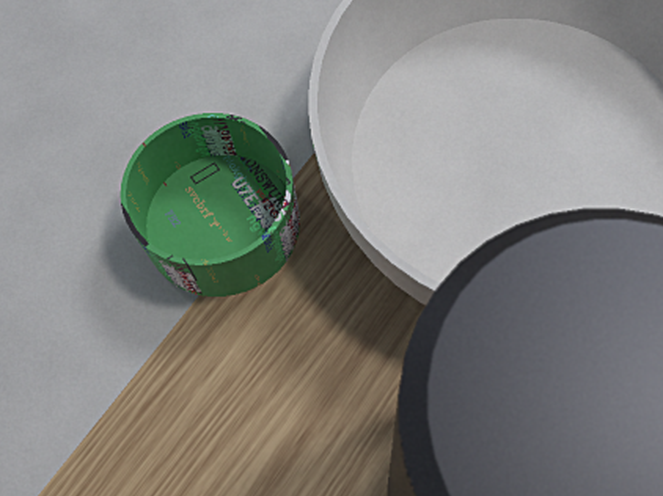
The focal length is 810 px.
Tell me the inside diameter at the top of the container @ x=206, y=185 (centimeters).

5 centimetres

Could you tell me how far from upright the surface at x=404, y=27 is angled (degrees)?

22 degrees

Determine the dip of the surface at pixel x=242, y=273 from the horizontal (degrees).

90 degrees

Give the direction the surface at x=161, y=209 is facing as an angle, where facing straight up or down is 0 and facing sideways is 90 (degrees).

0 degrees

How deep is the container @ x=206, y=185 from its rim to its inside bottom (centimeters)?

2 centimetres

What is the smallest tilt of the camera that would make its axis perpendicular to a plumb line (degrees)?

66 degrees

